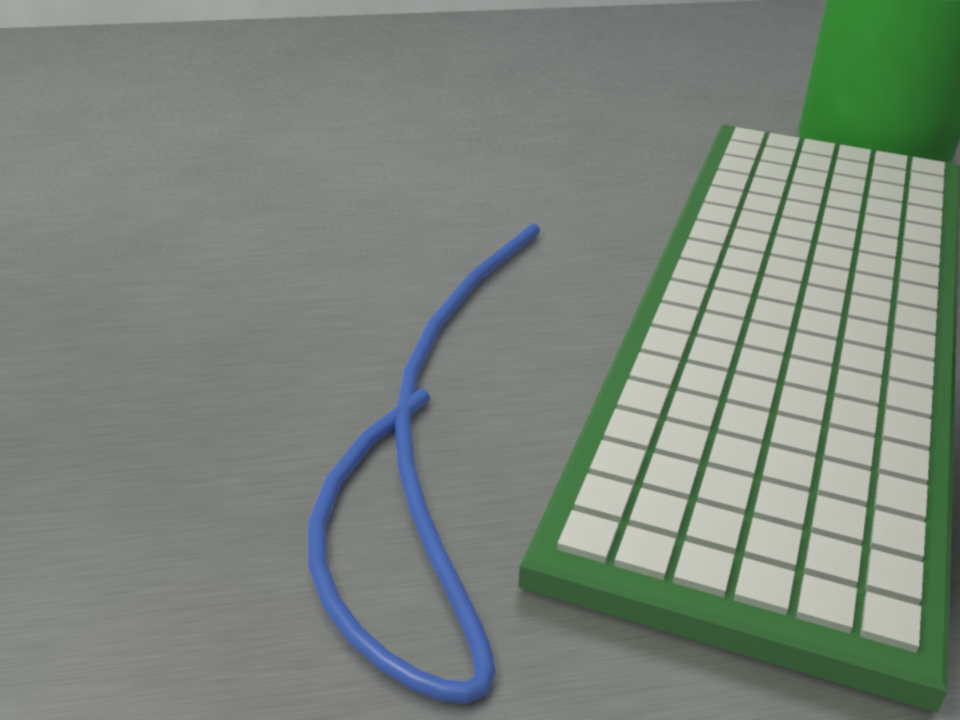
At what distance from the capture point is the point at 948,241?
509 millimetres

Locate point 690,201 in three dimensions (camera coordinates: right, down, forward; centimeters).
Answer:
(10.5, -7.9, 53.4)

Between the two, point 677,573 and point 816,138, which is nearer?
point 677,573

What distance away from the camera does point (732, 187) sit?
54.1 cm

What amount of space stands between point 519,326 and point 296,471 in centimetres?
12.7

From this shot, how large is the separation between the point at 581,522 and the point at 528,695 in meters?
0.060

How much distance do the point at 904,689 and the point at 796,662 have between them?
0.101 ft

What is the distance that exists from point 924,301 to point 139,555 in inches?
13.20

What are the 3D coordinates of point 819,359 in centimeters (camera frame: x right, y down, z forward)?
(13.5, 0.0, 42.6)

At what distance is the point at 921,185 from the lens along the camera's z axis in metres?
0.547

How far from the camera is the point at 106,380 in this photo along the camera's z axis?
0.432m

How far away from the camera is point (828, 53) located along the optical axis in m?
0.587

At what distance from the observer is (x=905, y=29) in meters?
0.548

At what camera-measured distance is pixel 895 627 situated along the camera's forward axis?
31.9 centimetres

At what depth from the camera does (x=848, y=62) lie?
1.886 ft

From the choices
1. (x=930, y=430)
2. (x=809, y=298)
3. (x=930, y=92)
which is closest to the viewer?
(x=930, y=430)

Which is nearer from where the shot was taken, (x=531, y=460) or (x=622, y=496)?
(x=622, y=496)

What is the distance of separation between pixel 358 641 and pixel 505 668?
45mm

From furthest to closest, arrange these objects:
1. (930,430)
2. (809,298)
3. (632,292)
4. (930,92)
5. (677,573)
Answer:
(930,92) → (632,292) → (809,298) → (930,430) → (677,573)

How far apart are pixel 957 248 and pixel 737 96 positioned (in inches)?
8.40

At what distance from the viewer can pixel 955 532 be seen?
0.375 m

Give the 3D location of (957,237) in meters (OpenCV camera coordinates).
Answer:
(0.230, -0.059, 0.514)
